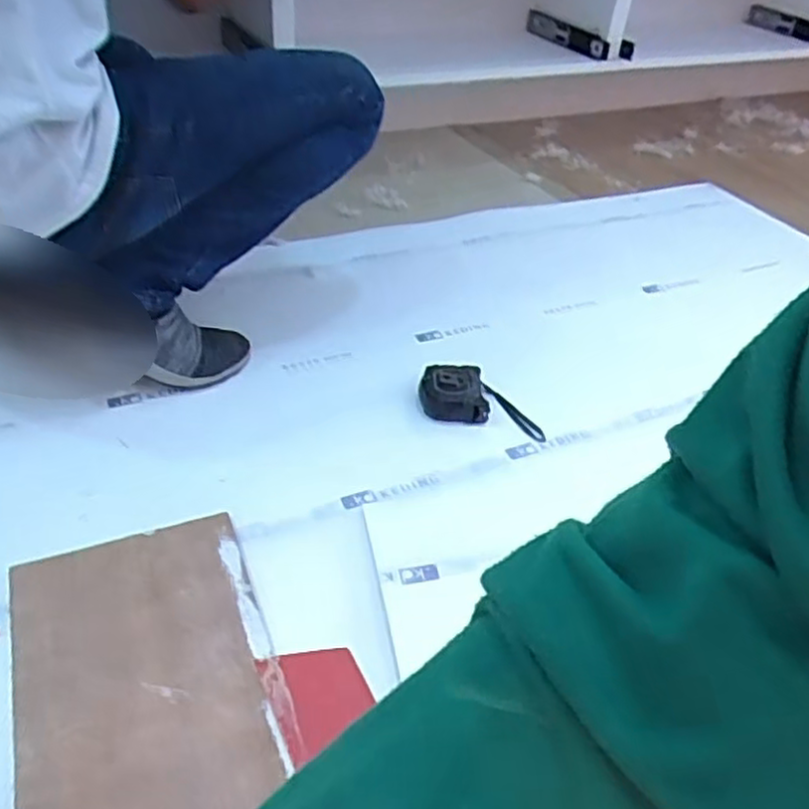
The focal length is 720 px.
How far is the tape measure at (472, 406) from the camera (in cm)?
91.4
